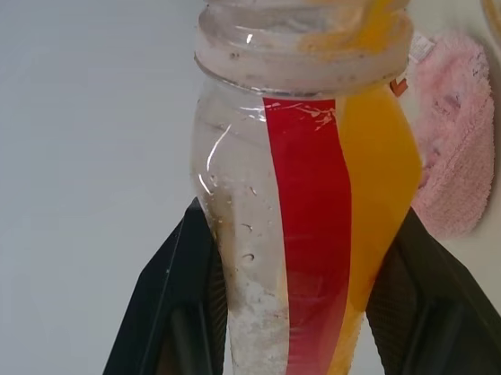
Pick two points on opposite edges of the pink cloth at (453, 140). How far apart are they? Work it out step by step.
True size ≈ 18.9 cm
Edge pixels: (453, 33), (453, 236)
Size in the image = 236 - 33 = 203 px
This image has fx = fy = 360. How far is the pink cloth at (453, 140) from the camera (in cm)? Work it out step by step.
Distance from the camera = focal length * true size / size in the image = 360 * 18.9 / 203 = 33.5 cm
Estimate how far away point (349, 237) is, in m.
0.063
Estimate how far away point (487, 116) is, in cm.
28.3
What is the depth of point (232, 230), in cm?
6.9
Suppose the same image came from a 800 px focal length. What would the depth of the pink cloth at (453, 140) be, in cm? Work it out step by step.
Distance from the camera = focal length * true size / size in the image = 800 * 18.9 / 203 = 74.5 cm
